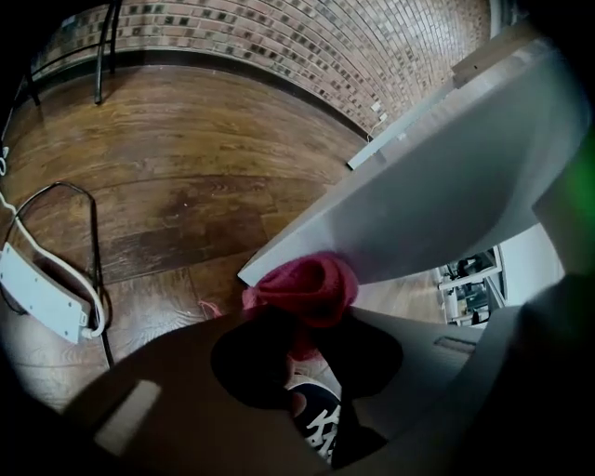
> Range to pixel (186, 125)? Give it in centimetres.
24.0 cm.
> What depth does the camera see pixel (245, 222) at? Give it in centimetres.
Its depth is about 24.6 cm.
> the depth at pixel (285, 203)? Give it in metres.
It's 0.320 m away.
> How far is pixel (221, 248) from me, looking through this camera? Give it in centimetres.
Maybe 20.5 cm.
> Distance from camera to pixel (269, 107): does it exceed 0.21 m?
yes
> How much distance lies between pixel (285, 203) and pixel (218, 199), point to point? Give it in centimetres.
Estimated: 14.6 cm.
